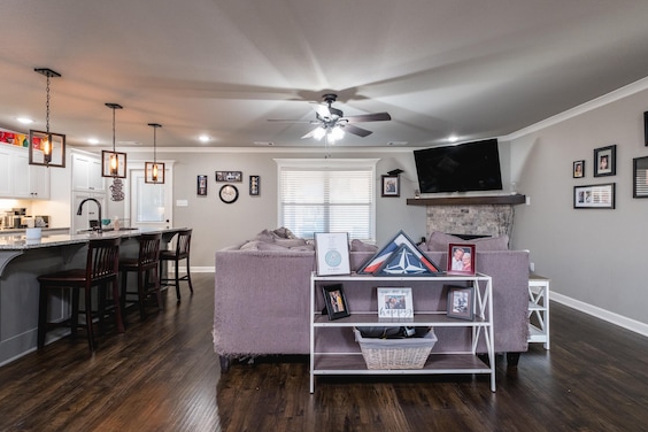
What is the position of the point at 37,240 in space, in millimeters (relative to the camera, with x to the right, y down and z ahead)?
(-2370, 205, 2877)

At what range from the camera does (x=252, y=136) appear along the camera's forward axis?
570 cm

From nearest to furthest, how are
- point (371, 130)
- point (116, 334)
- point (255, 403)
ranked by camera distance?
1. point (255, 403)
2. point (116, 334)
3. point (371, 130)

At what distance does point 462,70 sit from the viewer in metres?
3.13

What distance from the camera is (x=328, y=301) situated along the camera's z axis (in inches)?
95.2

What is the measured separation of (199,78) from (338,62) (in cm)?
134

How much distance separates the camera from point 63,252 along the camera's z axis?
332 cm

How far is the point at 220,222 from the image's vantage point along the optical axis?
678cm

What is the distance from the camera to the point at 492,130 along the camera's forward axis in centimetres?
544

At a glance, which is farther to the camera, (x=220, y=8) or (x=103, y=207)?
(x=103, y=207)

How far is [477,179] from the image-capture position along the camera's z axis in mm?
5905

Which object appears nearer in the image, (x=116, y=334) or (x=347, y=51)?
(x=347, y=51)

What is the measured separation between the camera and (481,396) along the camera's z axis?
2.25m

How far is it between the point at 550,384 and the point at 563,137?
3441mm

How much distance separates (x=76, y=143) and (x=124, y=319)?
420 centimetres

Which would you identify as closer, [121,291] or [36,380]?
[36,380]

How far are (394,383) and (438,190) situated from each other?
4.52 meters

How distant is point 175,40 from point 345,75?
145 cm

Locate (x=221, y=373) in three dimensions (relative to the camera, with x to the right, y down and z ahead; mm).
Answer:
(-771, 1186, 2607)

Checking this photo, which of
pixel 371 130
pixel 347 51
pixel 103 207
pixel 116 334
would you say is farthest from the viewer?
pixel 103 207

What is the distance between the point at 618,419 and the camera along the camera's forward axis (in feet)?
6.54

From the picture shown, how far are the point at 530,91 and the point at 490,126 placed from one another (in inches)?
61.0

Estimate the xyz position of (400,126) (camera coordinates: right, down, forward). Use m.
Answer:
(1.12, -1.30, 5.11)
